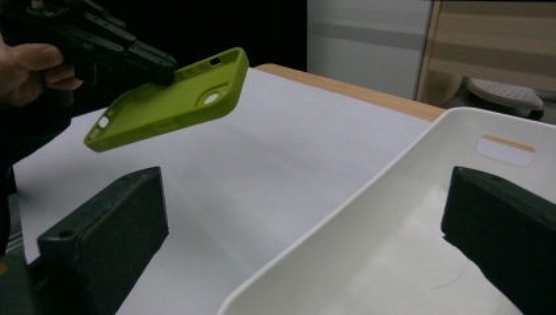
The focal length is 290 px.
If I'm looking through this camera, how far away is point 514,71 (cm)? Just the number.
118.2
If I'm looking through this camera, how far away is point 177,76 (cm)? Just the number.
26.2
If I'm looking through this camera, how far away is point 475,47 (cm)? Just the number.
123.9
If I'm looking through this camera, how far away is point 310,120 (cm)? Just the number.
46.5
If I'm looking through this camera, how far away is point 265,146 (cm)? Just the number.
41.2
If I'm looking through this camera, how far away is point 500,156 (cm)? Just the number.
34.4
